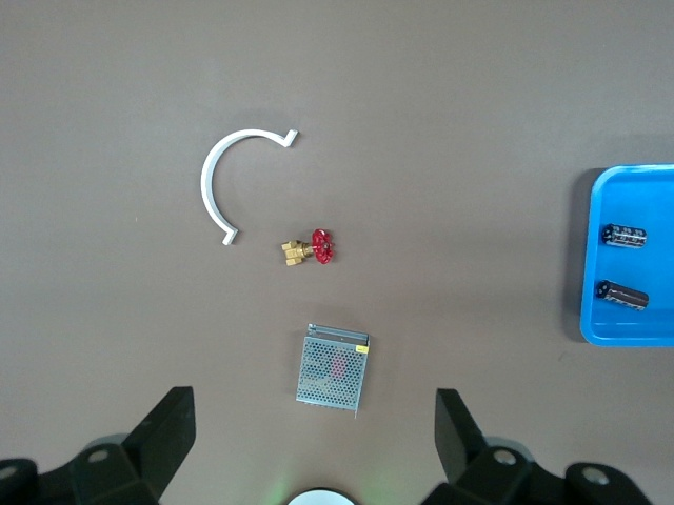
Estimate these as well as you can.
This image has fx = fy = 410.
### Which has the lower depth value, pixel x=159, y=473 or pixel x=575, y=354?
Pixel x=159, y=473.

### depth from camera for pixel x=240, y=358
67.5 cm.

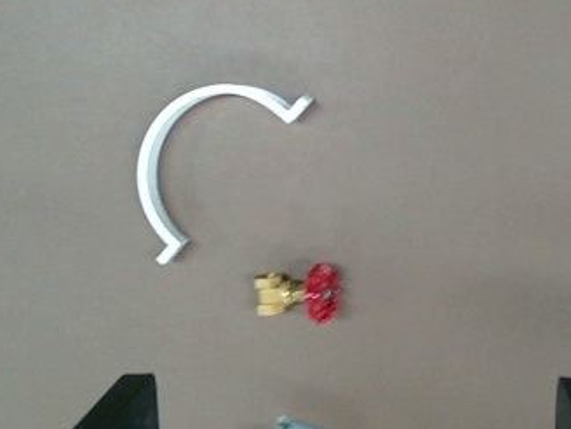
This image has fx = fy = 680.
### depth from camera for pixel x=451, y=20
57.4 cm.

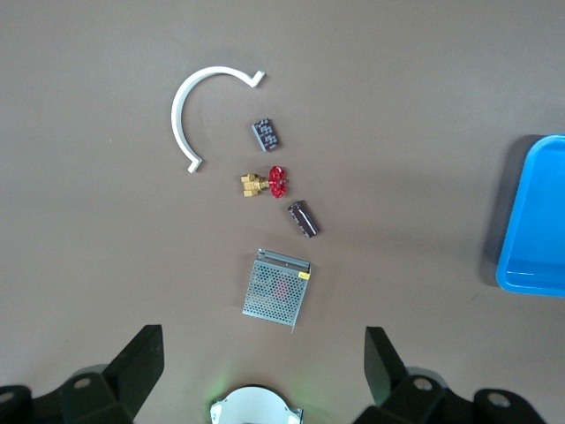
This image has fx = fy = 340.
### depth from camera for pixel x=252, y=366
69.3 cm.

